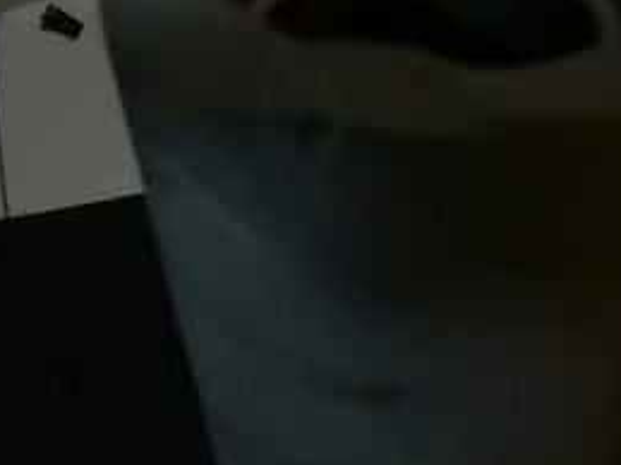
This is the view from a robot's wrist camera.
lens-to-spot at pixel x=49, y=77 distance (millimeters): 680
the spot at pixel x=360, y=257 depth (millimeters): 50
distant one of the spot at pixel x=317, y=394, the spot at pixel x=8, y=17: spot at pixel x=8, y=17
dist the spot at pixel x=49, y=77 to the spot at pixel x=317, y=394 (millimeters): 660
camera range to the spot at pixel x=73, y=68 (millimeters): 671
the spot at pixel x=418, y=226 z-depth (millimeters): 49
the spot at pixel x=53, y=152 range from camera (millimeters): 673
